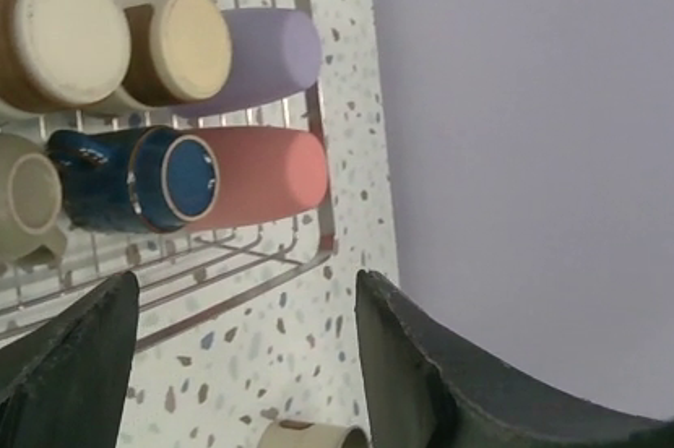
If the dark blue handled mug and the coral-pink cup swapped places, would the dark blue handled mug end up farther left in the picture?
no
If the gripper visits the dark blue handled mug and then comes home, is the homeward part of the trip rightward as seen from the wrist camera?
yes
